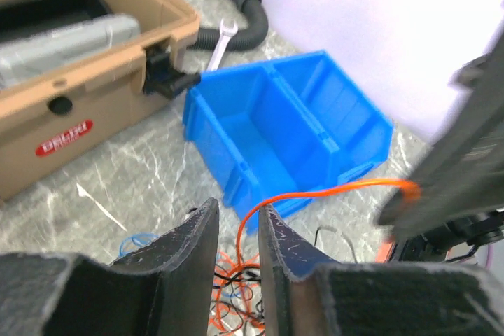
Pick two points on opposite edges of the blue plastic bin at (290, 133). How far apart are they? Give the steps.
Actual size ≈ 31.2 cm
Opposite edges: (200, 153), (365, 98)
Size in the image = √((365 - 200)² + (153 - 98)²) = 174 px
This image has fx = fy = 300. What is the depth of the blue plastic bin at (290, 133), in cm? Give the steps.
Depth = focal length × actual size / size in the image = 300 × 31.2 / 174 = 53.8 cm
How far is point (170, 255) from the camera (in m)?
0.079
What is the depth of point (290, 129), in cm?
49.9
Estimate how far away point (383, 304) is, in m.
0.031
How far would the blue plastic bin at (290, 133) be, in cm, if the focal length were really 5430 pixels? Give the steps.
Depth = focal length × actual size / size in the image = 5430 × 31.2 / 174 = 973.7 cm
